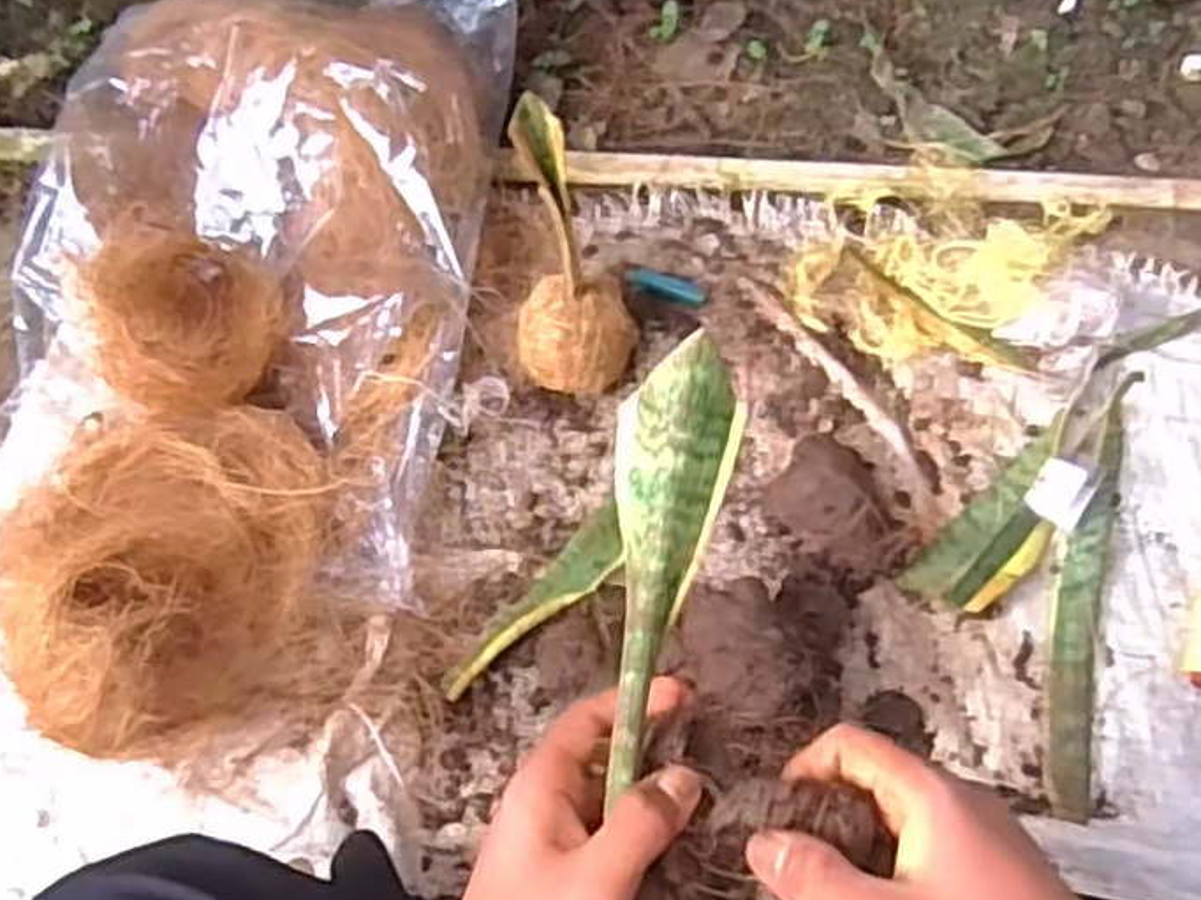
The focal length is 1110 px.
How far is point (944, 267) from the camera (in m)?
0.739
